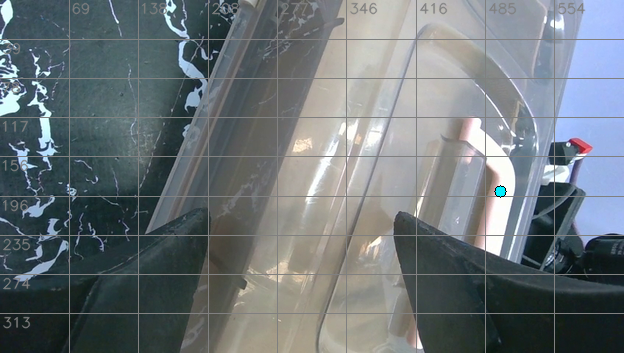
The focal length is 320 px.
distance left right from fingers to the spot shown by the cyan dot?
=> right: 11.7 centimetres
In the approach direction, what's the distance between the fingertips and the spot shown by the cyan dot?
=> ~3.2 centimetres
